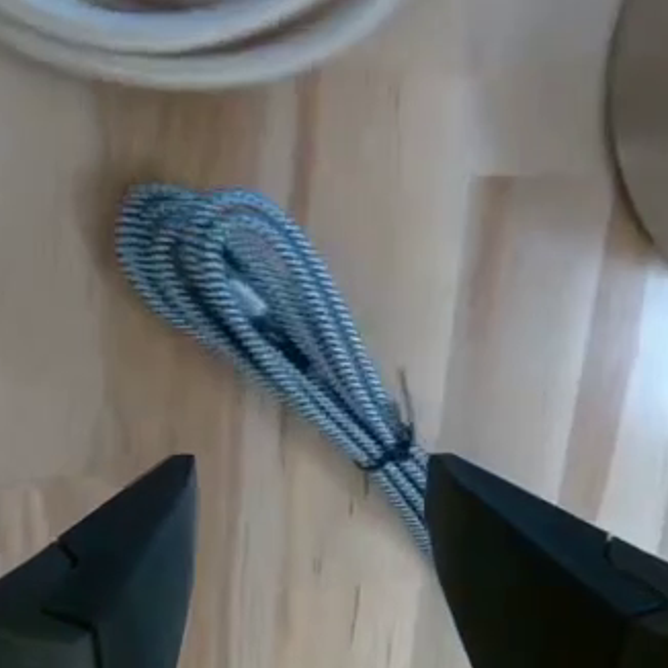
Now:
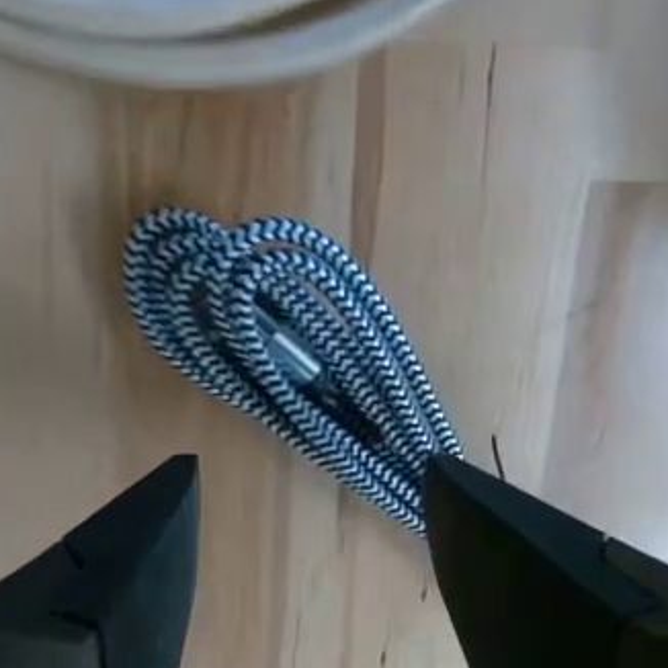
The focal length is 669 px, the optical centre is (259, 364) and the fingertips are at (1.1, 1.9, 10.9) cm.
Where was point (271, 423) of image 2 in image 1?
[231, 351]
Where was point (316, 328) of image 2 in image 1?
[262, 274]
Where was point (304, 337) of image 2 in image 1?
[252, 279]
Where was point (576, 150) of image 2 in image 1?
[459, 152]
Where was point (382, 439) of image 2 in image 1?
[315, 368]
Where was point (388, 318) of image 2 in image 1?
[319, 270]
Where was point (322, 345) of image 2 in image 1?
[267, 286]
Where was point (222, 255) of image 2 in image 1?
[193, 213]
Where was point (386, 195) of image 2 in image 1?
[318, 177]
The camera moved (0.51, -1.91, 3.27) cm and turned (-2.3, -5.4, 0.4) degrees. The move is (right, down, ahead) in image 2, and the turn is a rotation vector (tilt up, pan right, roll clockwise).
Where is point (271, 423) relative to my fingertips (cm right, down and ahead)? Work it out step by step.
In image 1: (231, 351)
Lens distortion: small
Corrected for the turn = (231, 351) rotated by (2.3, 5.4, -0.4) degrees = (294, 324)
Disparity in y = 324 − 423 = -99 px
Pixels from centre = 324 − 364 = -40 px
Depth = (focal length × move down − pixels from centre × move ahead) / disparity = (669 × (-1.91) − (-40) × 3.27) / (-99) = (-1277.79 − (-130.8)) / (-99) = -1146.99 / (-99) = 11.6 cm
Right of the camera = (x − centre x) × depth / focal length = (271 − 259) × 11.6 / 669 = 0.2 cm
Down from the camera = (y − centre y) × depth / focal length = (423 − 364) × 11.6 / 669 = 1.0 cm
Offset = (right, down, depth) − fingertips = (0.2, 1.0, 11.6) − (1.1, 1.9, 10.9) = (-0.9, -0.9, 0.7) cm
If I closed now, would that point be between the fingertips? maybe
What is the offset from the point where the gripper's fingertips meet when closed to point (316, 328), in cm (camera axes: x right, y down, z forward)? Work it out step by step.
In image 1: (262, 274)
Lens distortion: small
Corrected for the turn = (262, 274) rotated by (2.3, 5.4, -0.4) degrees = (325, 246)
Disparity in y = 246 − 328 = -82 px
Pixels from centre = 246 − 364 = -118 px
Depth = (focal length × move down − pixels from centre × move ahead) / disparity = (669 × (-1.91) − (-118) × 3.27) / (-82) = (-1277.79 − (-385.86)) / (-82) = -891.93 / (-82) = 10.9 cm
Right of the camera = (x − centre x) × depth / focal length = (316 − 259) × 10.9 / 669 = 0.9 cm
Down from the camera = (y − centre y) × depth / focal length = (328 − 364) × 10.9 / 669 = -0.6 cm
Offset = (right, down, depth) − fingertips = (0.9, -0.6, 10.9) − (1.1, 1.9, 10.9) = (-0.2, -2.5, 0.0) cm
If I closed now, would that point be between the fingertips? no
